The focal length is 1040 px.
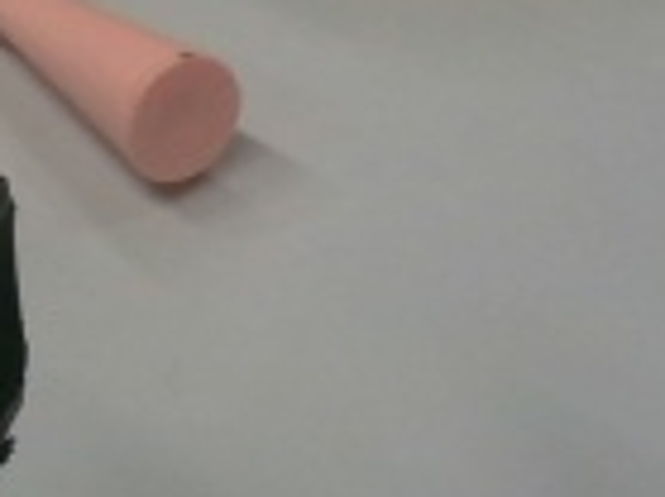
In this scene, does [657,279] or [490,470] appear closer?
[490,470]

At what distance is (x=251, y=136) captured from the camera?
26.3 cm

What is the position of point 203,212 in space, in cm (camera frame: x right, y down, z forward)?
(-3.0, -0.9, 24.2)

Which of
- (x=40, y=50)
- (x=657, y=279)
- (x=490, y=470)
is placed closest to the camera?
(x=490, y=470)

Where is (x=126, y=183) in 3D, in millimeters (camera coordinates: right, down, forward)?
(-49, -16, 251)

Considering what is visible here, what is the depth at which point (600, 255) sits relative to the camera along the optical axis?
228mm

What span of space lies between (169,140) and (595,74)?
120 millimetres

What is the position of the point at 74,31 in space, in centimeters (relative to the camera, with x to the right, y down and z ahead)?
(-6.2, -5.2, 24.6)

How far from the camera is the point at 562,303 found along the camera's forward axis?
0.22 meters

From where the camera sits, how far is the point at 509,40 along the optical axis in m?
0.29

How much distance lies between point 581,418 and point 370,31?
0.14 m

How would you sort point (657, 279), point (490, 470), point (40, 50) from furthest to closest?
point (40, 50) > point (657, 279) > point (490, 470)

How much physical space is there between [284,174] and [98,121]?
0.150 ft

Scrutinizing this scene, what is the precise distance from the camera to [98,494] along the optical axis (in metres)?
0.19

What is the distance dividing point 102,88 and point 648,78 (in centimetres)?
14.3

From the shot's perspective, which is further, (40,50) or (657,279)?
(40,50)

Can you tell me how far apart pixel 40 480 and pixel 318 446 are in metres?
0.05

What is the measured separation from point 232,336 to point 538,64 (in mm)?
123

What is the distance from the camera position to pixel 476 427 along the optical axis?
196 mm

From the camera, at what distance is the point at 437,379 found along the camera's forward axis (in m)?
0.20

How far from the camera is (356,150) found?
257 mm

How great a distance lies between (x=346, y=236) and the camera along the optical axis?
23.4 cm
